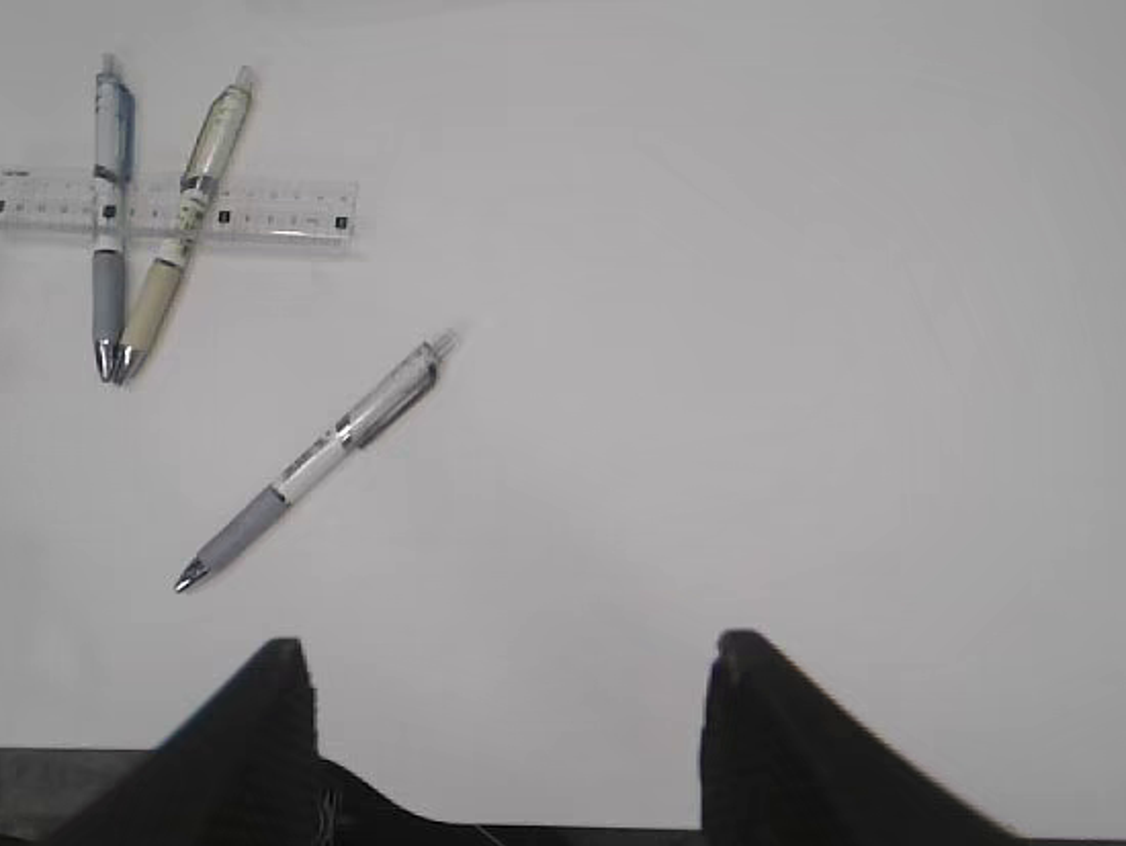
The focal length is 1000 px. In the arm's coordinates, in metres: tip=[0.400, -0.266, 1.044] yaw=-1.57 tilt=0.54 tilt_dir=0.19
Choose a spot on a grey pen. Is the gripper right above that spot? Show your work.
Grey pen: pixel (414, 377)
Going straight down, the gripper lands at: (568, 586)
Offset right in the picture: about -0.060 m
Offset up in the picture: about 0.083 m
Picture right, in the arm's axes = (cos(yaw), sin(yaw)) = (cos(-1.57), sin(-1.57)) = (0.001, -1.000)
Picture up, in the arm's axes = (-sin(yaw), cos(yaw)) = (1.000, 0.001)
Move = offset right * picture right + offset up * picture up = -0.060 * (0.001, -1.000) + 0.083 * (1.000, 0.001) = (0.083, 0.060) m
Target = tip + move = (0.400, -0.266) + (0.083, 0.060) = (0.483, -0.206) m
Distance to move = sqrt(0.083^2 + 0.060^2) = 0.102 m
Lined up (within 0.02 m)? 0.102 >= 0.02, so no
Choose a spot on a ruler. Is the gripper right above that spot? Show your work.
Ruler: pixel (31, 199)
Going straight down, the gripper lands at: (568, 586)
Offset right in the picture: about -0.226 m
Offset up in the picture: about 0.165 m
Picture right, in the arm's axes = (cos(yaw), sin(yaw)) = (cos(-1.57), sin(-1.57)) = (0.001, -1.000)
Picture up, in the arm's axes = (-sin(yaw), cos(yaw)) = (1.000, 0.001)
Move = offset right * picture right + offset up * picture up = -0.226 * (0.001, -1.000) + 0.165 * (1.000, 0.001) = (0.165, 0.226) m
Target = tip + move = (0.400, -0.266) + (0.165, 0.226) = (0.565, -0.040) m
Distance to move = sqrt(0.165^2 + 0.226^2) = 0.280 m
Lined up (within 0.02 m)? 0.280 >= 0.02, so no
